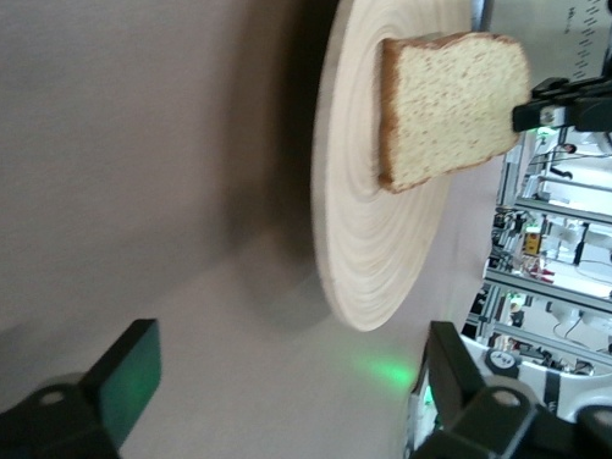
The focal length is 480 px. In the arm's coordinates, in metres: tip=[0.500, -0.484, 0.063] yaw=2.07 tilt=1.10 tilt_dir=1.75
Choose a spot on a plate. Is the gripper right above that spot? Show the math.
Plate: at (357, 239)
Going straight down, the gripper lands at: (148, 295)
Gap right in the picture ~ 0.160 m
Gap up in the picture ~ -0.051 m (measured parallel to the ground, though from here the point appears above the landing spot)
Picture right, in the arm's axes = (cos(yaw), sin(yaw)) = (cos(2.07), sin(2.07)) = (-0.479, 0.878)
Picture up, in the arm's axes = (-sin(yaw), cos(yaw)) = (-0.878, -0.479)
Move = gap right * picture right + gap up * picture up = 0.160 * (-0.479, 0.878) + (-0.051) * (-0.878, -0.479) = (-0.032, 0.165) m
Goal = tip + move = (0.500, -0.484) + (-0.032, 0.165) = (0.468, -0.319) m
Distance to move = sqrt((-0.032)**2 + 0.165**2) = 0.168 m
Lined up (within 0.02 m)? 0.168 >= 0.02, so no
